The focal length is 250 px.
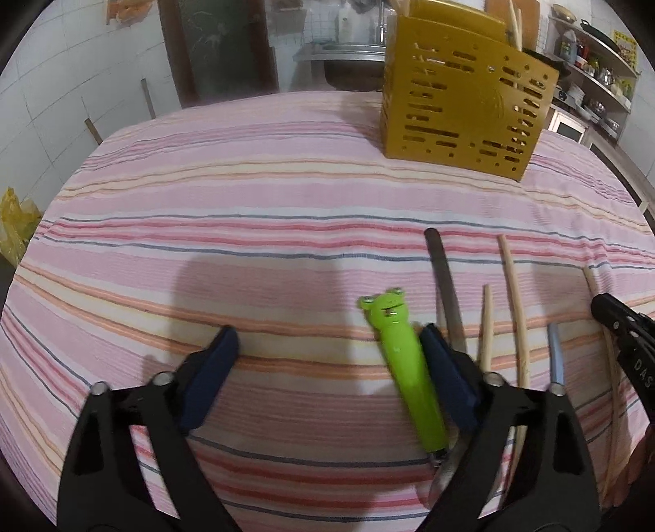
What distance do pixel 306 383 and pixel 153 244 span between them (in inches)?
5.59

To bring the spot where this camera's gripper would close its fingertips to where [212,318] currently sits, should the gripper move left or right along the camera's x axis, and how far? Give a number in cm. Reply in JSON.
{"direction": "left", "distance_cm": 6.0}

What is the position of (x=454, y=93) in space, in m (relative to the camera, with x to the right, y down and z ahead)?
(0.100, -0.132, 0.148)

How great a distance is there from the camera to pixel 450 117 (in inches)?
6.56

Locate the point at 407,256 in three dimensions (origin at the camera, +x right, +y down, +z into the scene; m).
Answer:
(0.046, -0.003, 0.141)

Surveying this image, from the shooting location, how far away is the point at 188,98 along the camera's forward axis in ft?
3.885

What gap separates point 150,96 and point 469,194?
187.3cm

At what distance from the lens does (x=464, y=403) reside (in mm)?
66

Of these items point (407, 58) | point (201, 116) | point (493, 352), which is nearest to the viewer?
point (493, 352)

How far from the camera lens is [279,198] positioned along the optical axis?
0.172 metres

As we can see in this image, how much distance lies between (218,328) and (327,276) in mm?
64

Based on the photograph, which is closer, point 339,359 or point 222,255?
point 339,359

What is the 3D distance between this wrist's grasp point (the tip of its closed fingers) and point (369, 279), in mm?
34

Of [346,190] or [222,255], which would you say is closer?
[222,255]

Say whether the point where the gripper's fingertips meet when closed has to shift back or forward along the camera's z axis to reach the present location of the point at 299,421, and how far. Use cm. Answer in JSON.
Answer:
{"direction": "back", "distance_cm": 3.8}

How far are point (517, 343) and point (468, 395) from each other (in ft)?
0.228

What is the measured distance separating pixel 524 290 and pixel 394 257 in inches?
3.52

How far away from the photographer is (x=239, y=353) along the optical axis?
109 millimetres

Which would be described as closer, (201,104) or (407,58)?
(407,58)

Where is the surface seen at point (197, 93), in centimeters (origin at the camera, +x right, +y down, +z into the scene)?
(-81.2, -104.3, 117.2)

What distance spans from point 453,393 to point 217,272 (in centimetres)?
13.3

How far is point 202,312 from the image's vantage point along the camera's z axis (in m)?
0.123

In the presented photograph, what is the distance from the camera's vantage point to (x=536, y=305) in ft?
0.379

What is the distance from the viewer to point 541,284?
123mm

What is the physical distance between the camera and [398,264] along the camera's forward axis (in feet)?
0.453

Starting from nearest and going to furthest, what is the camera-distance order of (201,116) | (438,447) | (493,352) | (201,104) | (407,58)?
(438,447) → (493,352) → (407,58) → (201,116) → (201,104)

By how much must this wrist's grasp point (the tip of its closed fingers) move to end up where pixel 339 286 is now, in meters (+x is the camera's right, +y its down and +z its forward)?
(0.007, -0.021, 0.001)
